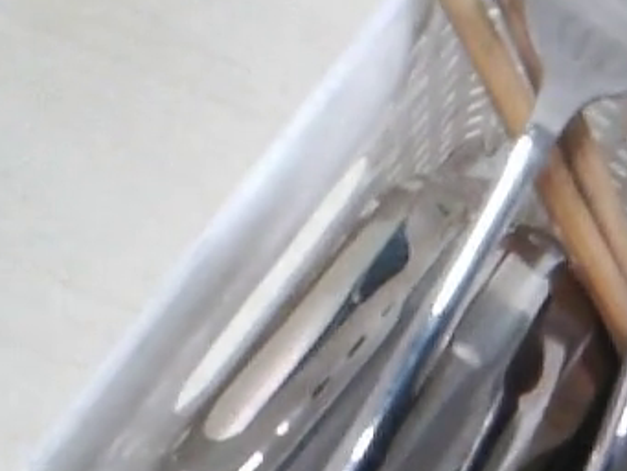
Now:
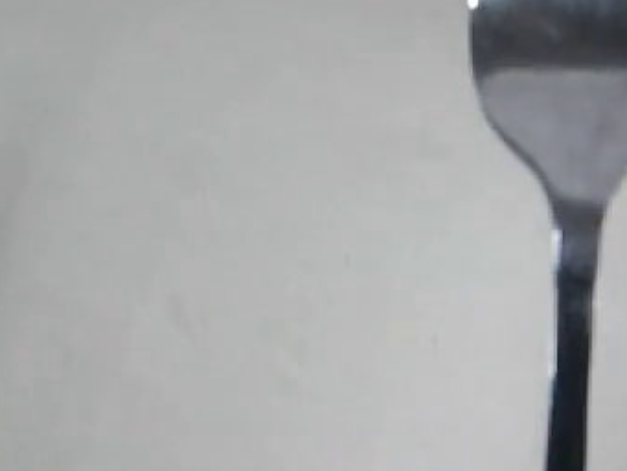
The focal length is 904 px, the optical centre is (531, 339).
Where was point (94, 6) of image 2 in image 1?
out of view
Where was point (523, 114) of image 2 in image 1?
moved
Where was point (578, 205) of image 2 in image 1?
moved
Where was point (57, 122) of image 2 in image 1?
out of view
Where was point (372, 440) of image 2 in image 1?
out of view
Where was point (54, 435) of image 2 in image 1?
out of view
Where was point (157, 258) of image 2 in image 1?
out of view
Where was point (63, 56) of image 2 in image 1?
out of view
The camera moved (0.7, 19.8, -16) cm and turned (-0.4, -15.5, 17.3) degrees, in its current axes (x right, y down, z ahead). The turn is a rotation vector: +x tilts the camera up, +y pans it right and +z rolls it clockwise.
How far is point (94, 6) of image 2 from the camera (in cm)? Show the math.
Match in image 1: out of view, so can't triangulate
Depth ≈ 40.6 cm
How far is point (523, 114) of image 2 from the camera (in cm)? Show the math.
Match in image 1: it moved, so can't triangulate
Depth ≈ 11.3 cm
